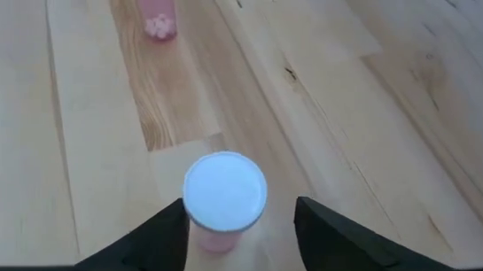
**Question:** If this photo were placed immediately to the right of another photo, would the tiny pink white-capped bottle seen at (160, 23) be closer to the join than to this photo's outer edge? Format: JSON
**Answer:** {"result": "yes"}

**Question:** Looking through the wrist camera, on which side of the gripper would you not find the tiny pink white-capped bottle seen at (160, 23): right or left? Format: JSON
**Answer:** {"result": "right"}

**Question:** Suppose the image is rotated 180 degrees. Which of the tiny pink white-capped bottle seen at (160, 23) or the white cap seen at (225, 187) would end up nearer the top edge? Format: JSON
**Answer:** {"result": "the white cap"}

